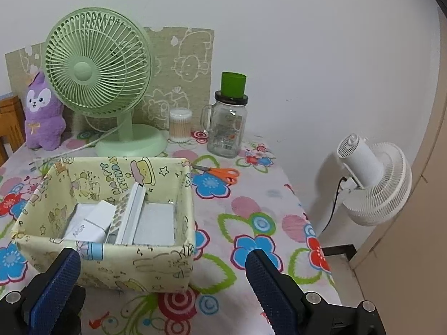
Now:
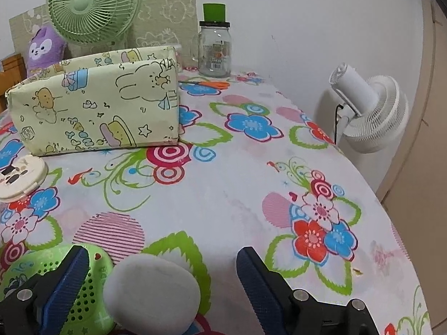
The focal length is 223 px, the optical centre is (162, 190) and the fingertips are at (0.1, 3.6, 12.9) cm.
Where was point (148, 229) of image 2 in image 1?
out of view
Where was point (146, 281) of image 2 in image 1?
out of view
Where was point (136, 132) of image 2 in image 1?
[149, 288]
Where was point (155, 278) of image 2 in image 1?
out of view
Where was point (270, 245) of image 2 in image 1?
out of view
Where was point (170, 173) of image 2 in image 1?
[178, 328]
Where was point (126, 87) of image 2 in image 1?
[143, 266]
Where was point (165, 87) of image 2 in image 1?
[182, 267]
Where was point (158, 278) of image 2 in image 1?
out of view
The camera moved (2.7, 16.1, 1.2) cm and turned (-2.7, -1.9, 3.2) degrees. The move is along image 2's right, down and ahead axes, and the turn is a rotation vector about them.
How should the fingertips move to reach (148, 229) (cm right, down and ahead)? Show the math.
Match in image 1: out of view, so can't triangulate
Estimated depth ≈ 16.5 cm
Right of the camera = (x - centre x) * depth / focal length = (148 - 162) * 16.5 / 223 = -1.0 cm
Down from the camera = (y - centre y) * depth / focal length = (229 - 190) * 16.5 / 223 = 2.9 cm
Offset = (right, down, depth) - fingertips = (-1.0, 2.9, 16.5) - (0.1, 3.6, 12.9) = (-1.1, -0.7, 3.6) cm
Is that point where the fingertips would close? no
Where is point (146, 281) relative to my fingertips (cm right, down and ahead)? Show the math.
Match in image 1: out of view, so can't triangulate
Estimated depth ≈ 11.1 cm
Right of the camera ≈ -0.8 cm
Down from the camera ≈ 4.8 cm
Offset = (right, down, depth) - fingertips = (-0.8, 4.8, 11.1) - (0.1, 3.6, 12.9) = (-0.9, 1.2, -1.8) cm
Is that point where the fingertips would close? yes
